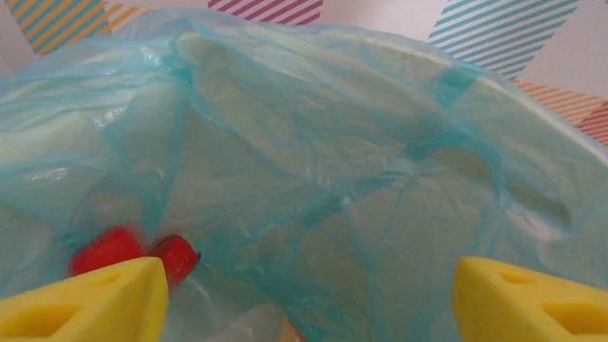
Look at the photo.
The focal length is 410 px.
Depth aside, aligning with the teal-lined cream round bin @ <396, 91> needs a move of 3 centimeters right and 1 centimeter up.
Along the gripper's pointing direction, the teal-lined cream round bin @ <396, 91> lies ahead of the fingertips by 8 centimeters.
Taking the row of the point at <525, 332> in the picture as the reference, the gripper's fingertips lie above it.
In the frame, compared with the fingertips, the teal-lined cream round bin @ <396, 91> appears higher.
